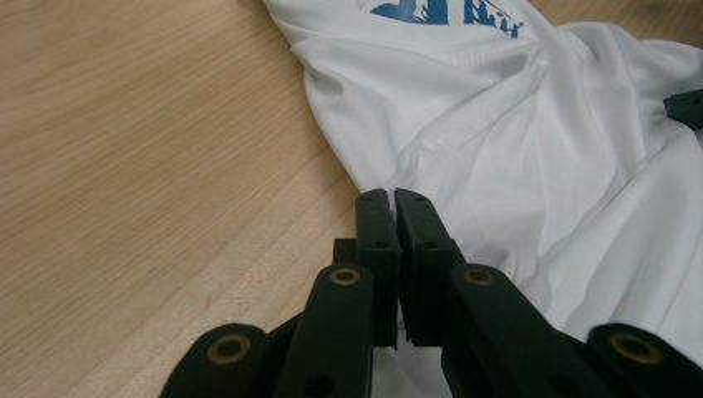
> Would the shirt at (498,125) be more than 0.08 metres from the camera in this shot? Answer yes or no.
yes
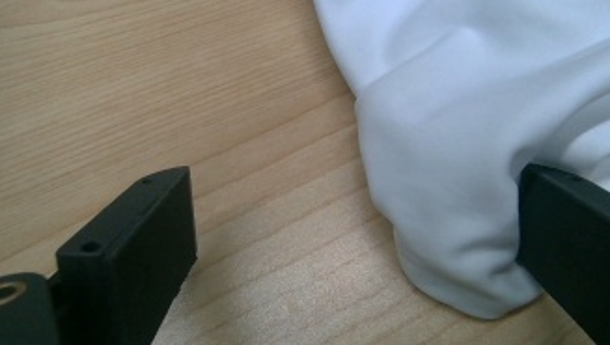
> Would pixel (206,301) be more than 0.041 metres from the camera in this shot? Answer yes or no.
yes
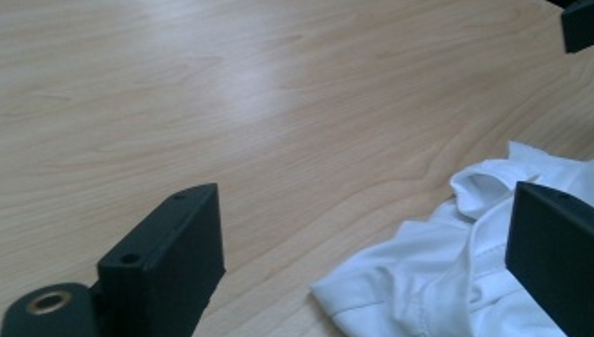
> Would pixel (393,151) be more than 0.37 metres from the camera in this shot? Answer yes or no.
no
